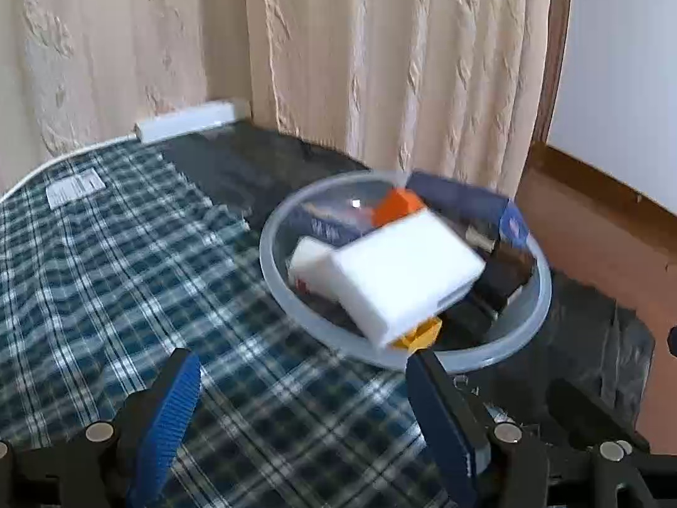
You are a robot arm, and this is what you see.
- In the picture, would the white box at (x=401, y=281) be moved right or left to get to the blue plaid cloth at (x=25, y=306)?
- left
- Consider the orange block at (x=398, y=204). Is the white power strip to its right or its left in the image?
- left
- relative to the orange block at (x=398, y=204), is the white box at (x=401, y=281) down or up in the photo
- down
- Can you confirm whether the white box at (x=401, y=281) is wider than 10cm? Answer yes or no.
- no
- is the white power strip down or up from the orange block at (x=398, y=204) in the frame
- up
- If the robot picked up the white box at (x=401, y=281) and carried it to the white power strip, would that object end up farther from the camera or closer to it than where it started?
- farther
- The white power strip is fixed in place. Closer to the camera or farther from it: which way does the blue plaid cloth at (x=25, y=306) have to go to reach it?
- farther
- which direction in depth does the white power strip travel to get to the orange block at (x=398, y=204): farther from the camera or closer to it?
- closer
